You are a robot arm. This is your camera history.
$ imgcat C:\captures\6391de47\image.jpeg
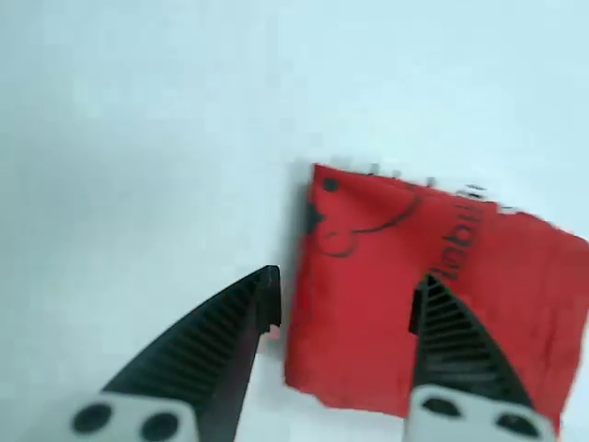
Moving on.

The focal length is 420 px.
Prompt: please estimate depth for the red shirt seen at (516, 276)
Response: I'd say 24.9 cm.

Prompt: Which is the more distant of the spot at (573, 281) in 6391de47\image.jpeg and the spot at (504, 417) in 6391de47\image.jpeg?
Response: The spot at (573, 281) in 6391de47\image.jpeg is deeper.

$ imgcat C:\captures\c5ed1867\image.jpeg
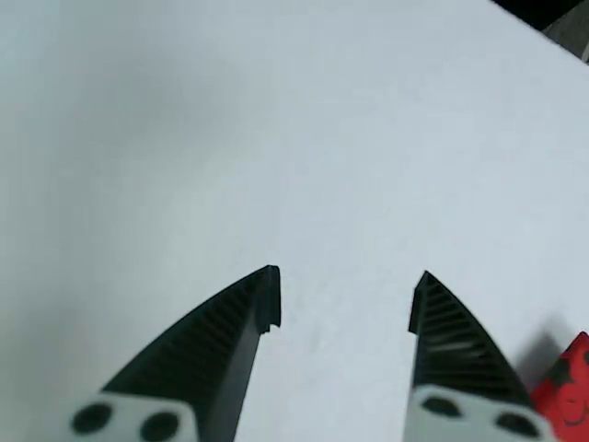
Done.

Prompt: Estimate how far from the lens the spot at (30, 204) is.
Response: Somewhere near 29.3 cm.

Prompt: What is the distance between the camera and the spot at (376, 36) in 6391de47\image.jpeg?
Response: 29.1 cm from the camera.

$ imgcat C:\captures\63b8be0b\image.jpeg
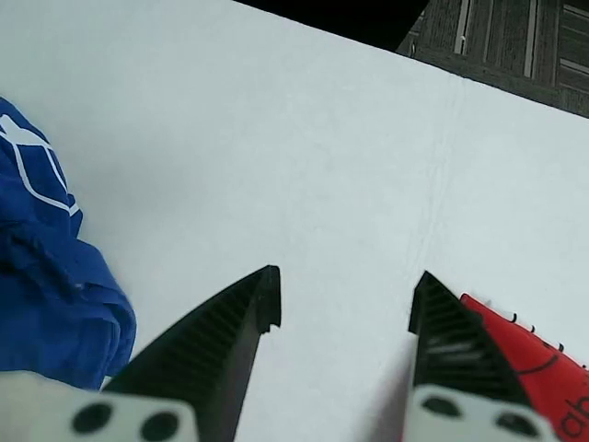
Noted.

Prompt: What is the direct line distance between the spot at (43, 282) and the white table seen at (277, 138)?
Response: Roughly 19.5 cm.

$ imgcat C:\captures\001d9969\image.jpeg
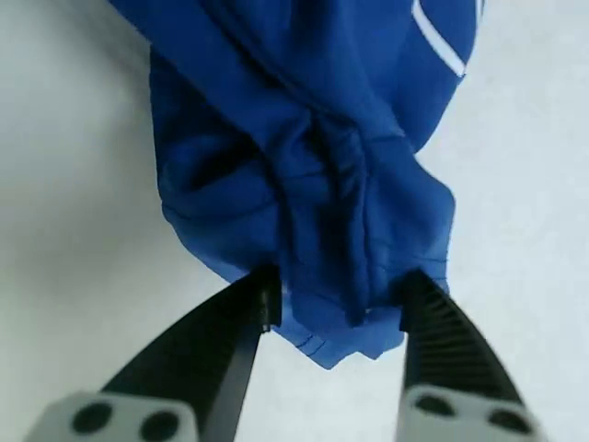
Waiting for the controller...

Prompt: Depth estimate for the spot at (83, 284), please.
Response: Close to 17.8 cm.

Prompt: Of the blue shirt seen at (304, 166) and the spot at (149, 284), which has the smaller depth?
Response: I'd say the blue shirt seen at (304, 166).

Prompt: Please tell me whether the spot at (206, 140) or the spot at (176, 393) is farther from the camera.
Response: It would be the spot at (206, 140).

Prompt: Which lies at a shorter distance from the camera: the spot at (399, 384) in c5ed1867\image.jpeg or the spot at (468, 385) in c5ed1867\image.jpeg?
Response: The spot at (468, 385) in c5ed1867\image.jpeg.

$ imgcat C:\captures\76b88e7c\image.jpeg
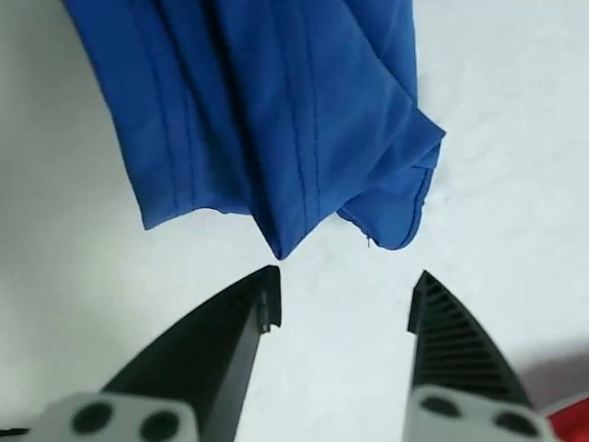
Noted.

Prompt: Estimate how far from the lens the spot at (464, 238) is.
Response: The camera is 19.8 cm from the spot at (464, 238).

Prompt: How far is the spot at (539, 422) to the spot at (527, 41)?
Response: Estimated: 16.3 cm.

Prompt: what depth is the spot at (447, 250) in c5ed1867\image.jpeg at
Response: Close to 30.8 cm.

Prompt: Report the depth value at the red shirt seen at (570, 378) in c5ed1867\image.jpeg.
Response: The camera is 27.6 cm from the red shirt seen at (570, 378) in c5ed1867\image.jpeg.

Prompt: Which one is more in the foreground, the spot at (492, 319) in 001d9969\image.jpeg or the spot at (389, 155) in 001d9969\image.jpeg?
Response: That would be the spot at (389, 155) in 001d9969\image.jpeg.

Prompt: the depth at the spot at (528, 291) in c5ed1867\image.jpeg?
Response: Roughly 31.0 cm.

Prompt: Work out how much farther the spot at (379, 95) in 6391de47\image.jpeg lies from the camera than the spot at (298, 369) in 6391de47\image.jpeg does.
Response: Estimated 3.8 cm.

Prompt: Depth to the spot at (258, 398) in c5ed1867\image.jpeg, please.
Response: About 28.3 cm.

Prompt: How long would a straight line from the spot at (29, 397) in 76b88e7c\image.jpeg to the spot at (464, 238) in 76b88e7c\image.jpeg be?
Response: My estimate is 21.6 cm.

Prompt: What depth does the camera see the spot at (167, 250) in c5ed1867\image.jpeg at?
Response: Somewhere near 29.4 cm.

